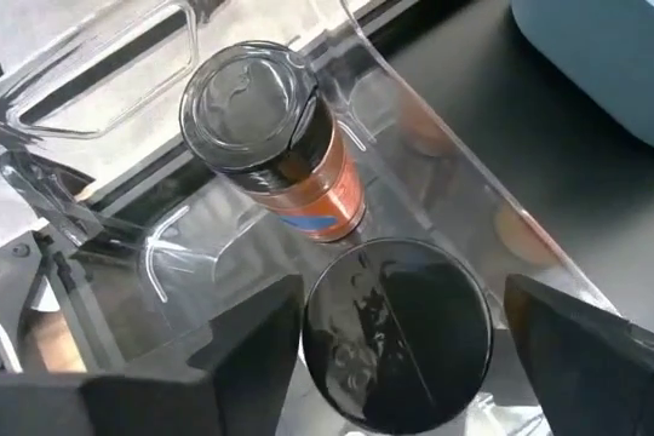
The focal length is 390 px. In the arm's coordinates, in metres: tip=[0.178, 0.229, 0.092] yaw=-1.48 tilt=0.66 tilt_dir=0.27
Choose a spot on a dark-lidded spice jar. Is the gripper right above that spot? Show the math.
Dark-lidded spice jar: pixel (397, 333)
Going straight down, the gripper lands at: (406, 290)
Error right in the image ~ -0.001 m
Error up in the image ~ -0.012 m
Image right, in the arm's axes = (cos(yaw), sin(yaw)) = (cos(-1.48), sin(-1.48)) = (0.091, -0.996)
Image up, in the arm's axes = (-sin(yaw), cos(yaw)) = (0.996, 0.091)
Move = error right * image right + error up * image up = -0.001 * (0.091, -0.996) + (-0.012) * (0.996, 0.091) = (-0.012, 0.000) m
New position = tip + move = (0.178, 0.229) + (-0.012, 0.000) = (0.166, 0.229) m
Distance to move = sqrt((-0.012)**2 + 0.000**2) = 0.012 m
Lined up (within 0.02 m)? 0.012 < 0.02, so yes
